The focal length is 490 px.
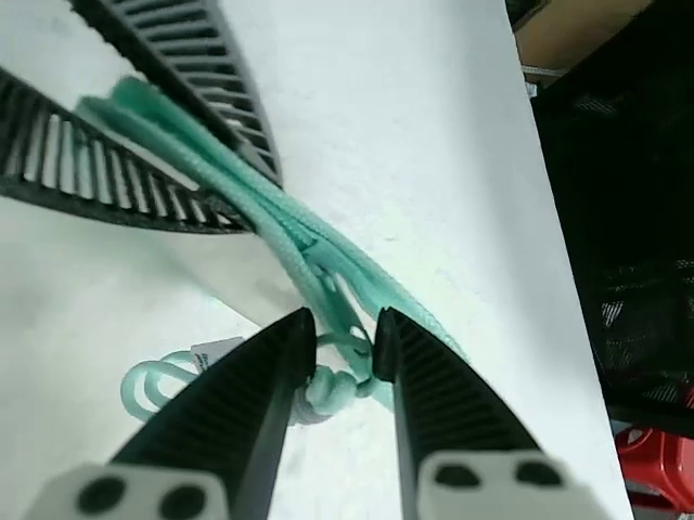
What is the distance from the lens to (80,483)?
75 mm

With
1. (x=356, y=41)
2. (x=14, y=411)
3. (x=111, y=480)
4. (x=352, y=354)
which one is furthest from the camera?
(x=356, y=41)

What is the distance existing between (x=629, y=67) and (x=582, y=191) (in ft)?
0.484

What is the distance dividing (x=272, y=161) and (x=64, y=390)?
8.71 inches

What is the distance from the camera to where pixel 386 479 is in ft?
1.253

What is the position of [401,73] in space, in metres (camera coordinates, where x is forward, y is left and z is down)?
(0.474, -0.042, -0.181)

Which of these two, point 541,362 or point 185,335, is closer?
point 185,335

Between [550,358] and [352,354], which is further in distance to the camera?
[550,358]

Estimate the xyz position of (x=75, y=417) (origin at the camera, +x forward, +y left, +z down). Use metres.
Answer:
(0.274, 0.158, 0.088)

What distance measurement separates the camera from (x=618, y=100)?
57.4 cm

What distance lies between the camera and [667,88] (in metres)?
0.525

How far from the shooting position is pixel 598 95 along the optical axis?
0.595 metres

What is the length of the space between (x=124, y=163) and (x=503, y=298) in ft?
1.386

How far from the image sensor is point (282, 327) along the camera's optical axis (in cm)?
12.8

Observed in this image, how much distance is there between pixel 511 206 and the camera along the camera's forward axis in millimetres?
517

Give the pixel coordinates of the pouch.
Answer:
(277, 218)

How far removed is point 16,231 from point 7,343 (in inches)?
2.52

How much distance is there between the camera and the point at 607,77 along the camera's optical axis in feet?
1.915
